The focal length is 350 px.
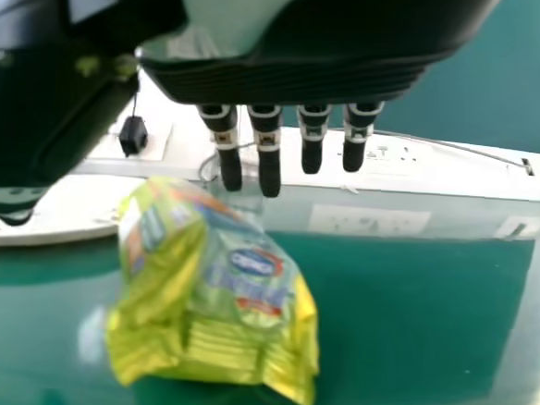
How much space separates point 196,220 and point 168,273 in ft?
0.053

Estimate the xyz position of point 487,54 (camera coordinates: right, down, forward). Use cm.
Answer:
(44.9, -30.7, 59.6)

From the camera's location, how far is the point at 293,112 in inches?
25.04

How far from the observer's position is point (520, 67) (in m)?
0.598

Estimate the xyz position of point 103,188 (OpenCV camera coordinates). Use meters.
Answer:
(-0.207, -0.017, 0.406)

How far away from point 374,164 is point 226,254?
521mm

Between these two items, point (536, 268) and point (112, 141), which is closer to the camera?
point (536, 268)

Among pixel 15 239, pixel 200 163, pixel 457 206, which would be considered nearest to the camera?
pixel 15 239

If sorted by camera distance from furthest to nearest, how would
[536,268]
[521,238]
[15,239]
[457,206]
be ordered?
[457,206], [521,238], [536,268], [15,239]

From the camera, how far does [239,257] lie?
8.9 centimetres

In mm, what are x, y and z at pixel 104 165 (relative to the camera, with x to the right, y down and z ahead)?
(-281, -63, 554)

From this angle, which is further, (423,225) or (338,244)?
(423,225)

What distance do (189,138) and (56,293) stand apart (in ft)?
1.581

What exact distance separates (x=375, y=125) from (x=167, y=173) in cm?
38.5

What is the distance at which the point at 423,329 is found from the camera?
14.9 cm

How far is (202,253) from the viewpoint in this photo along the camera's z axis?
86 millimetres

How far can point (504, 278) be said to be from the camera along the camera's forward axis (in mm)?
203

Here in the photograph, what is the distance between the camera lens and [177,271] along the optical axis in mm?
83

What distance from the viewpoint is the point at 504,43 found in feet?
1.937

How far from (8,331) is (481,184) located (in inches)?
26.67

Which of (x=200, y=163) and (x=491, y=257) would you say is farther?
(x=200, y=163)

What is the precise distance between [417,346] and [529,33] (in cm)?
80.7

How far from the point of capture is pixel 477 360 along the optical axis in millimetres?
123
